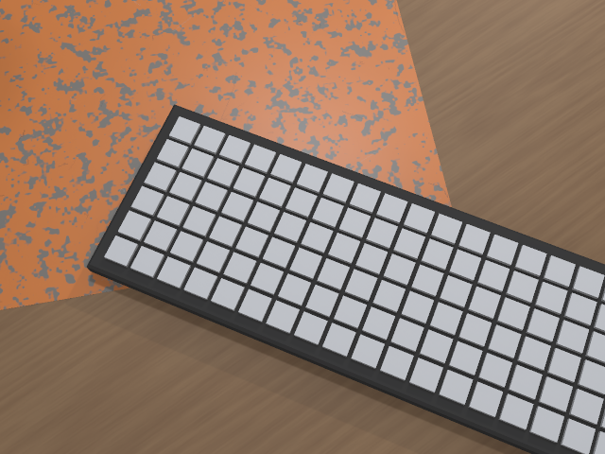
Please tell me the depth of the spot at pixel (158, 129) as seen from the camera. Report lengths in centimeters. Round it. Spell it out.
Fifty-three centimetres
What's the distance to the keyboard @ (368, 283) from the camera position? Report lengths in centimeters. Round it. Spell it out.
Forty-seven centimetres
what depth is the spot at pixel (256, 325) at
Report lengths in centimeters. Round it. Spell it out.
Forty-seven centimetres
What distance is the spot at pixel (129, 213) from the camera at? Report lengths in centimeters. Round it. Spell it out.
Forty-nine centimetres
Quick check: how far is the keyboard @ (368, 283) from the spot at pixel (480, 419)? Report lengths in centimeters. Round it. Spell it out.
Eleven centimetres
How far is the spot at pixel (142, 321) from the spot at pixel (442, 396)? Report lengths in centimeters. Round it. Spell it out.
Twenty centimetres
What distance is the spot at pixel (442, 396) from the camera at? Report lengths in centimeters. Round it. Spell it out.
Forty-five centimetres
